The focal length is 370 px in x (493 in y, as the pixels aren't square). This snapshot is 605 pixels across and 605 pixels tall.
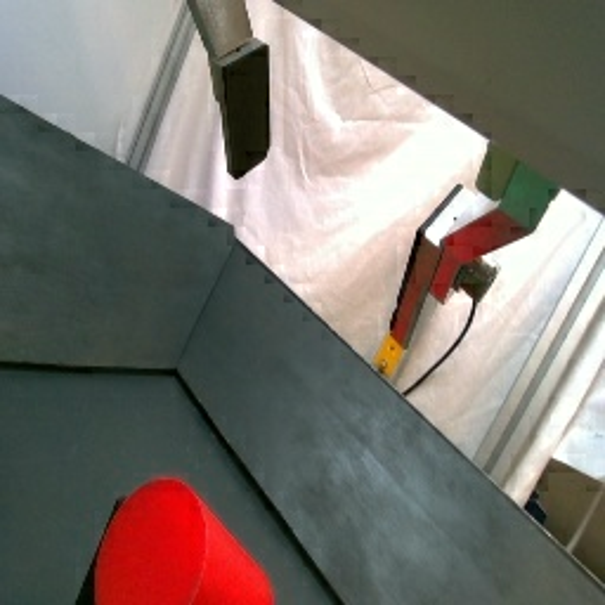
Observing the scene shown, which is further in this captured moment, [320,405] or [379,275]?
[379,275]

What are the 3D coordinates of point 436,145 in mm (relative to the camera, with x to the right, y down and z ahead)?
(246, -210, 644)

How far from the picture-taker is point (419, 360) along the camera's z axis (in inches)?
23.18

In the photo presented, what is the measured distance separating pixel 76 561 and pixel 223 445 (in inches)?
8.67

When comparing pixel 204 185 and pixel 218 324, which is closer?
pixel 218 324

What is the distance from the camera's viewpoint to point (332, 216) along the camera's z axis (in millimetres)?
715

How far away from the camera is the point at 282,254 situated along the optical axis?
0.75 meters

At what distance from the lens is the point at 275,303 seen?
23.13 inches

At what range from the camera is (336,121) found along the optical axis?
73.9cm

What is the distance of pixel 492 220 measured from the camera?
93 millimetres

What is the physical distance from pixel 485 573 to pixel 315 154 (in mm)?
597

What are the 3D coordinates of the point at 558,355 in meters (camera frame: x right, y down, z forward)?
(0.347, 0.050, 0.482)

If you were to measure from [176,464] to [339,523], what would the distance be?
0.19 meters

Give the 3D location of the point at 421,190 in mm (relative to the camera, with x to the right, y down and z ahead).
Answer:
(216, -147, 630)

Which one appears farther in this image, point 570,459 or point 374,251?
point 374,251

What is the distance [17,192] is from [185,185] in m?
0.54

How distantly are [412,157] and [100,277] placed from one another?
52.5 cm

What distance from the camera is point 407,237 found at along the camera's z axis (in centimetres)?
61.8

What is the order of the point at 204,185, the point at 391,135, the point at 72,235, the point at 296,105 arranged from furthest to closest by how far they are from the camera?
the point at 204,185 > the point at 296,105 > the point at 391,135 > the point at 72,235

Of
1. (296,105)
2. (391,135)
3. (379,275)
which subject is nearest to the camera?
(379,275)

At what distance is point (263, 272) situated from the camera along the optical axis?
2.042ft

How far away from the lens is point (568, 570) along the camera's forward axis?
1.271ft

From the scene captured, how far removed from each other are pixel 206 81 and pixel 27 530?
84.3 centimetres
